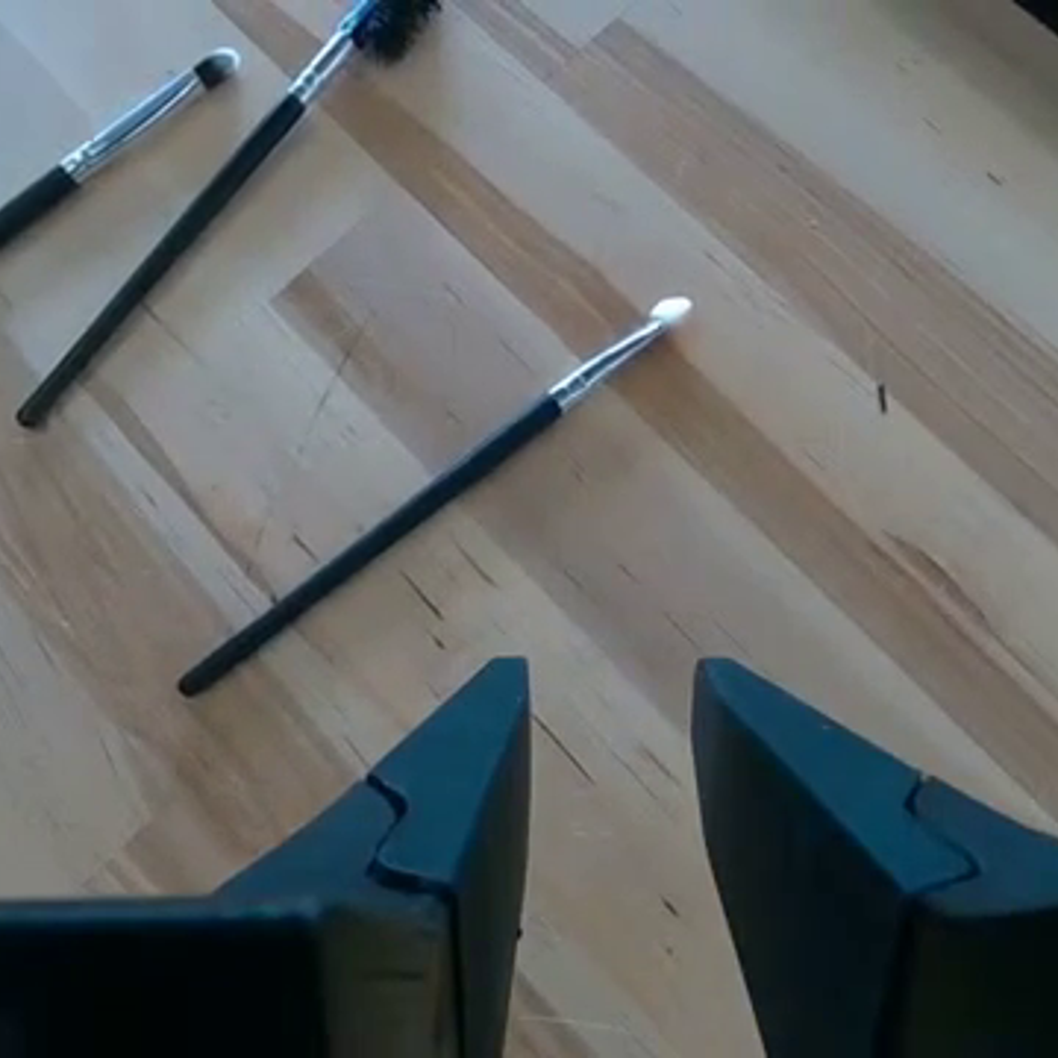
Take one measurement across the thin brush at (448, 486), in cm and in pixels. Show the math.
Real size: about 14.6 cm
Edges: (184, 692), (688, 300)
Size in pixels = sqrt((688 - 184)^2 + (692 - 300)^2) = 638 px
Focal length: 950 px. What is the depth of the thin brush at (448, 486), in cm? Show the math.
Distance = focal length * real size / size in pixels = 950 * 14.6 / 638 = 21.7 cm
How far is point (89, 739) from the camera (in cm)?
21.2
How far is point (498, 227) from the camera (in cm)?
23.0
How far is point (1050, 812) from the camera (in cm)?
19.8
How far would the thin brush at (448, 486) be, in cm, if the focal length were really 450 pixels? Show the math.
Distance = focal length * real size / size in pixels = 450 * 14.6 / 638 = 10.3 cm
